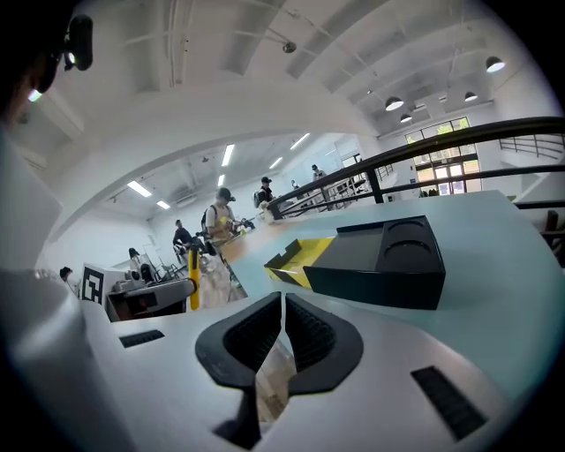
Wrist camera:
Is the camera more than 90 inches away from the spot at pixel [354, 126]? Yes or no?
yes
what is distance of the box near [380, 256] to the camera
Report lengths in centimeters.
24.6 centimeters
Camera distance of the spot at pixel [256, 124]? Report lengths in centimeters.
205.1 centimeters
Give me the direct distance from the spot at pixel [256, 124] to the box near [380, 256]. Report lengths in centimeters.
273.5 centimeters
